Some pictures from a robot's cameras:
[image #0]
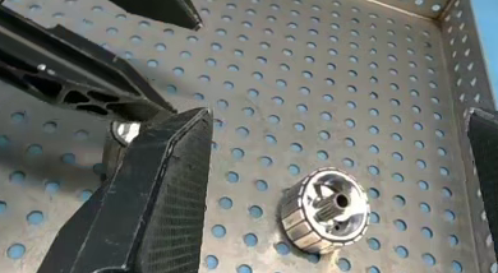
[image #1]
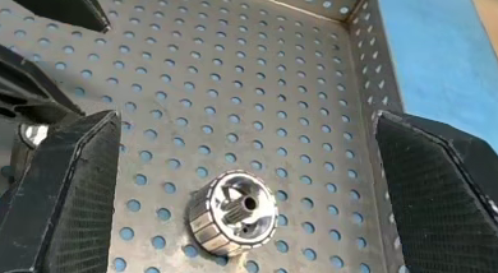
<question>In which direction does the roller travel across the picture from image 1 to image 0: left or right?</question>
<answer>right</answer>
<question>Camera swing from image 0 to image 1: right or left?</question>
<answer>right</answer>
